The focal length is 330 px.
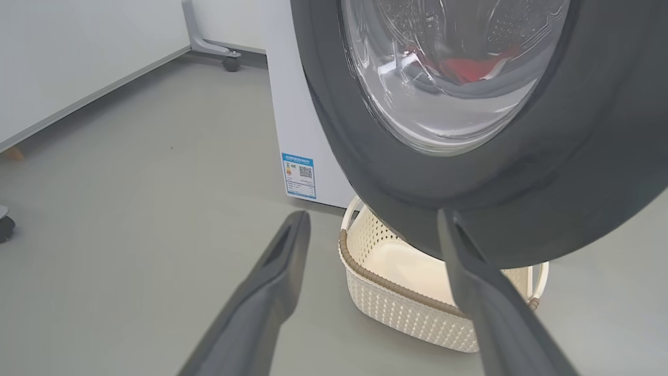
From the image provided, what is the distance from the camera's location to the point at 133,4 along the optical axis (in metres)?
1.00

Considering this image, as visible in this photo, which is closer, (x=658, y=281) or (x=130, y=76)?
(x=658, y=281)

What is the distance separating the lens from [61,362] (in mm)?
486

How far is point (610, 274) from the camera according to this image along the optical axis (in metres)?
0.59

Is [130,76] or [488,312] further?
[130,76]

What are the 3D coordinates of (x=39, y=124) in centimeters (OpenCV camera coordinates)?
(-72.9, -15.7, 86.0)

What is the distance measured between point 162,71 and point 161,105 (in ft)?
0.90

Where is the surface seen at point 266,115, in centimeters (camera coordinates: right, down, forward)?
(-20.1, -22.0, 102.5)

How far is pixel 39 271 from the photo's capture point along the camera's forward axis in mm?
605

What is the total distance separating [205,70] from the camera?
1.26 m

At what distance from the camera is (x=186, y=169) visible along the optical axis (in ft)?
2.73

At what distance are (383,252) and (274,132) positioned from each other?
0.51 metres

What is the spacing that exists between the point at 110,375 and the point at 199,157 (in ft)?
1.69

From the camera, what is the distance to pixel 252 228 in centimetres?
68.6

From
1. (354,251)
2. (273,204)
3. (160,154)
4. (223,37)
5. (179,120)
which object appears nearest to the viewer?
(354,251)

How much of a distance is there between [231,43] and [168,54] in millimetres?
216

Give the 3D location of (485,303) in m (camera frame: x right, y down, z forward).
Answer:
(0.034, 0.026, 0.071)

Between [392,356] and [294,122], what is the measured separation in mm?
417

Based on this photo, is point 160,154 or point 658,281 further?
point 160,154

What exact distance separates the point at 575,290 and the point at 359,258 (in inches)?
16.40

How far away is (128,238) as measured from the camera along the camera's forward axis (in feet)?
2.18

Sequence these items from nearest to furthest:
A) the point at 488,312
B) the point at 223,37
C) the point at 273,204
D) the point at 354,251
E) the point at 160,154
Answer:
1. the point at 488,312
2. the point at 354,251
3. the point at 273,204
4. the point at 160,154
5. the point at 223,37

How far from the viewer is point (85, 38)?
0.90m
